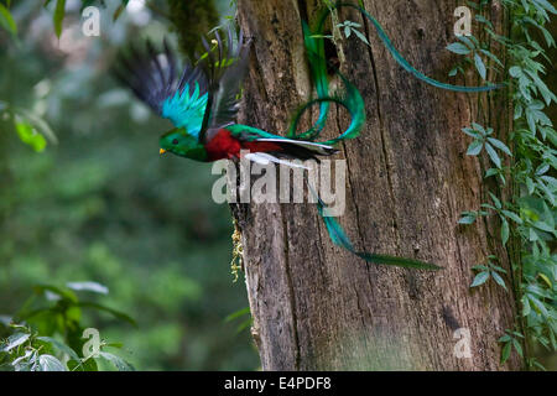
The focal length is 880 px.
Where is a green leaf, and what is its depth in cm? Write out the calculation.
Position in the image: (109, 311)
Endpoints: (79, 302), (136, 324)
Size in the image = √((136 - 79)² + (324 - 302)²) = 61 px
True size ≈ 11.5 cm
Distance from the camera = focal length · true size / size in the image = 880 · 11.5 / 61 = 165.9 cm
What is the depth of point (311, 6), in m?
1.259
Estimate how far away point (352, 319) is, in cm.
124.1
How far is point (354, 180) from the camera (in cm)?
125.5
